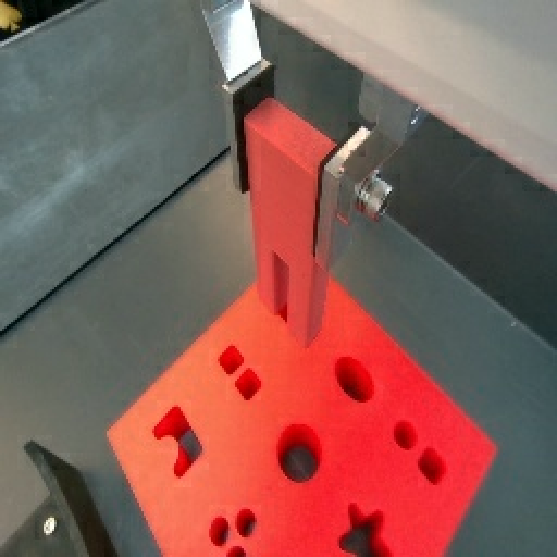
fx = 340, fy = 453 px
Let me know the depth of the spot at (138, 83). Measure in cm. around 45.7 cm
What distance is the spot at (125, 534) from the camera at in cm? around 29.6 cm
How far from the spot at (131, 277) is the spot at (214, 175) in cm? around 16.2 cm
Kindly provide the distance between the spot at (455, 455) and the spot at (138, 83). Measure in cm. around 48.6 cm
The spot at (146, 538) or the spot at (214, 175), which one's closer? the spot at (146, 538)
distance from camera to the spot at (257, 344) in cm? around 31.7 cm
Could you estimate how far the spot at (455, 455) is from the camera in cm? around 26.6 cm
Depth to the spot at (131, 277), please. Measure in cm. around 41.8 cm
